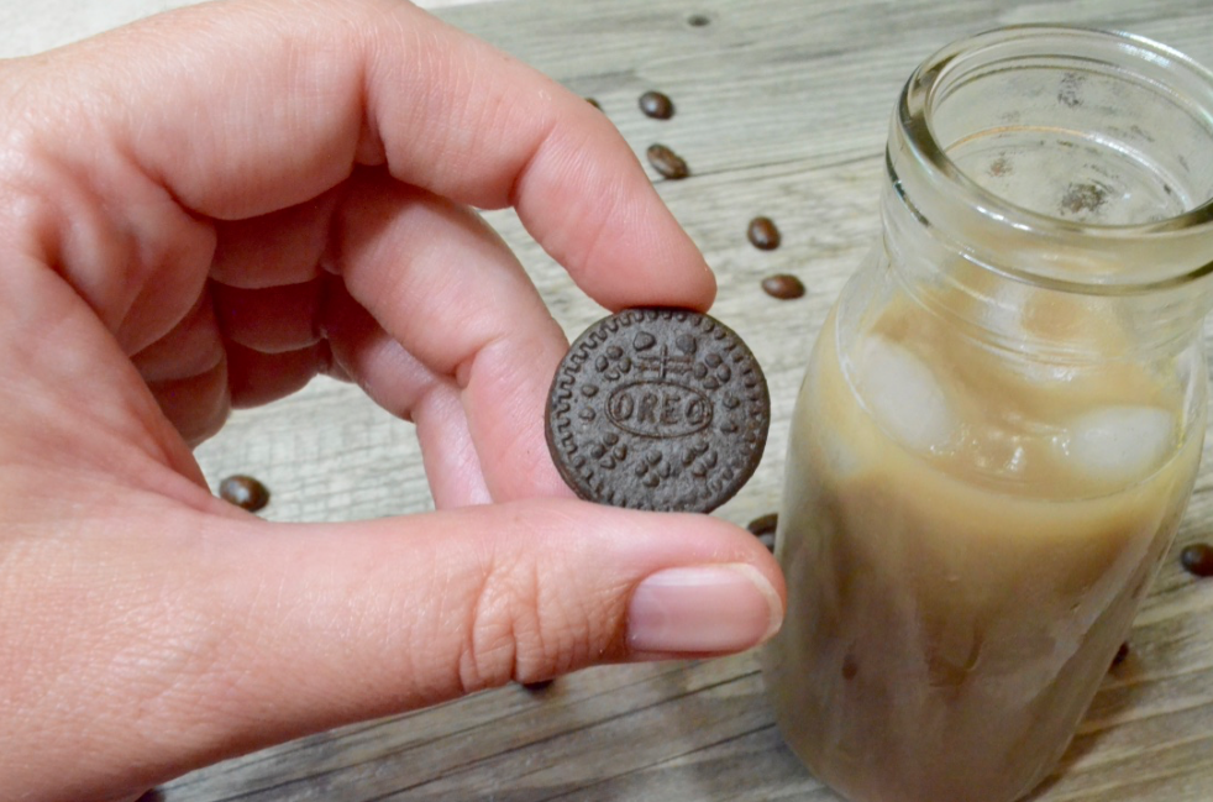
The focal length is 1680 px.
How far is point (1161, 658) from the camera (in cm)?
26.3
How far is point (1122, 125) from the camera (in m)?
0.21
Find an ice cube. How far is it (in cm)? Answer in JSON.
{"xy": [904, 396], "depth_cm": 20.0}
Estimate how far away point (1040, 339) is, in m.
0.19
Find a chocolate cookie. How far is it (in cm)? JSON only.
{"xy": [657, 410], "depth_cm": 19.9}
